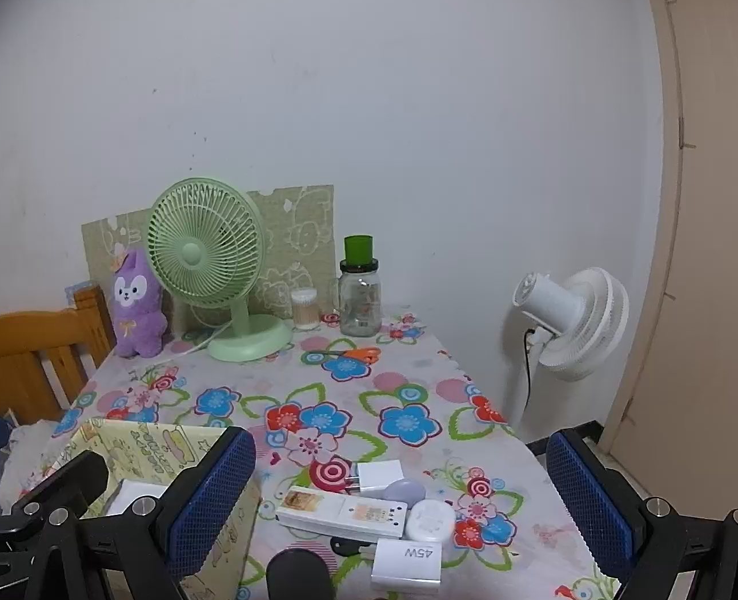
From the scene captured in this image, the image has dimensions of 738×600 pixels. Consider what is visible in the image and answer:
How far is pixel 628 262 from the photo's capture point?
3.043 ft

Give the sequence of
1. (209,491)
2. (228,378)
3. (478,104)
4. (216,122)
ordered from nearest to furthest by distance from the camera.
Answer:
(209,491), (228,378), (216,122), (478,104)

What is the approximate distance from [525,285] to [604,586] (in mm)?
656

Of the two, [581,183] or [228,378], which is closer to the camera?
[228,378]

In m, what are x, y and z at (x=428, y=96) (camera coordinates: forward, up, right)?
(0.665, 0.444, 0.117)

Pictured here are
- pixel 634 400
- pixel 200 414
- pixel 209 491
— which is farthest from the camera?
pixel 634 400

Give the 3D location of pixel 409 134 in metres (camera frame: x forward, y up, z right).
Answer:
(0.690, 0.356, 0.080)

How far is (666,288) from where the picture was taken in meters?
0.86

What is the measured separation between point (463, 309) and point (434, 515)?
2.099 feet

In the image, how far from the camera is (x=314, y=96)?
2.054 feet

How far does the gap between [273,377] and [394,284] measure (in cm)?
37.3

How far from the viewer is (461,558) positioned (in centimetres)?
24.1

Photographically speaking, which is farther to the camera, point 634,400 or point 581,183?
point 634,400

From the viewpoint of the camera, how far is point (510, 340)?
0.93 meters

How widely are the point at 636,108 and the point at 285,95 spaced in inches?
39.79

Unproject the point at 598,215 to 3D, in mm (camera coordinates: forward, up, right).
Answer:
(846, 264, 660)

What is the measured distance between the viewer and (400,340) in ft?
2.14

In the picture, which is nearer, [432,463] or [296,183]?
[432,463]

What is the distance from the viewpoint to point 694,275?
0.74 meters

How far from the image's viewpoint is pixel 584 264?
2.933ft

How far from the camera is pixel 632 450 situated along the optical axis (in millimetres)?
994

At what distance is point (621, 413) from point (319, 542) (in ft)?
4.34

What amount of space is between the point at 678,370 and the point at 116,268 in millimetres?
1601
